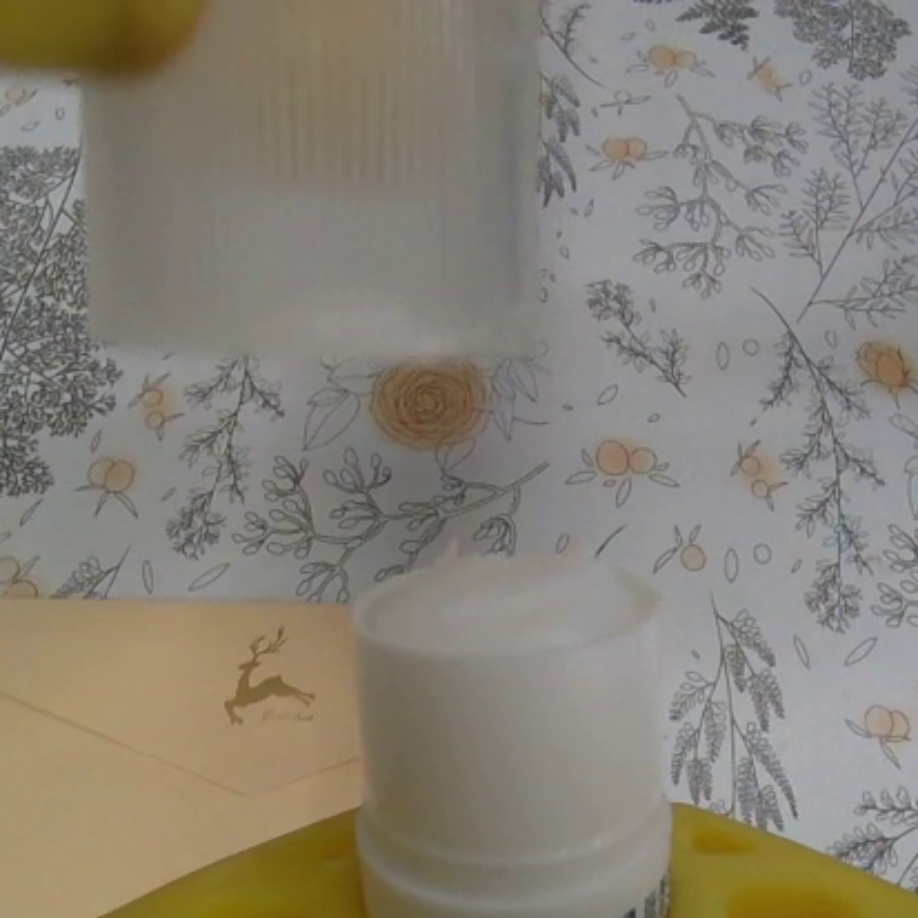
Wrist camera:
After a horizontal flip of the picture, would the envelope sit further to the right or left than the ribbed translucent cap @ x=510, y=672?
right
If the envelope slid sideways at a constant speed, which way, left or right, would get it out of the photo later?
right
